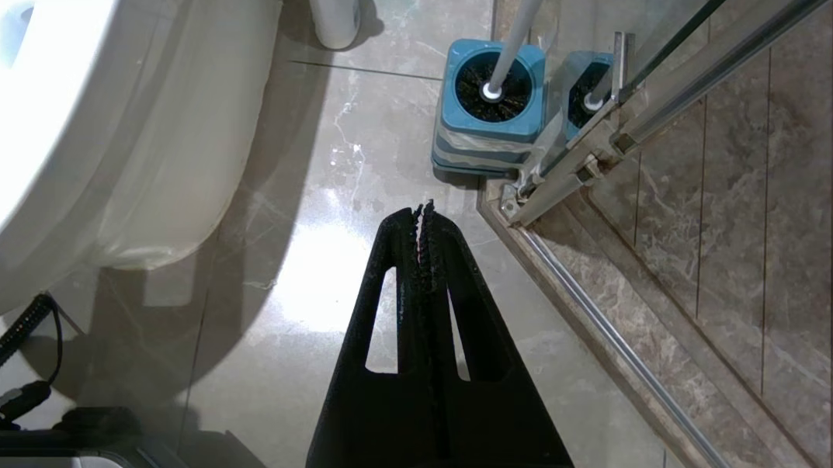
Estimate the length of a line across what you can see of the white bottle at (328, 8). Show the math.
True span ≈ 5.8 cm
Edges: (311, 11), (357, 4)
Span in the image = sqrt((357 - 311)^2 + (11 - 4)^2) = 47 px
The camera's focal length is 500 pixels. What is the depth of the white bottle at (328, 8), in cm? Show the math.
Depth = focal length * true span / span in the image = 500 * 5.8 / 47 = 61.7 cm
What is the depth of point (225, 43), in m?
0.540
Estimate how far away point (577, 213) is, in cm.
62.1
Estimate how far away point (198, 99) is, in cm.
50.3
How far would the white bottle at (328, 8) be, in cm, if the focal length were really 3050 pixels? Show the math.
Depth = focal length * true span / span in the image = 3050 * 5.8 / 47 = 376.4 cm
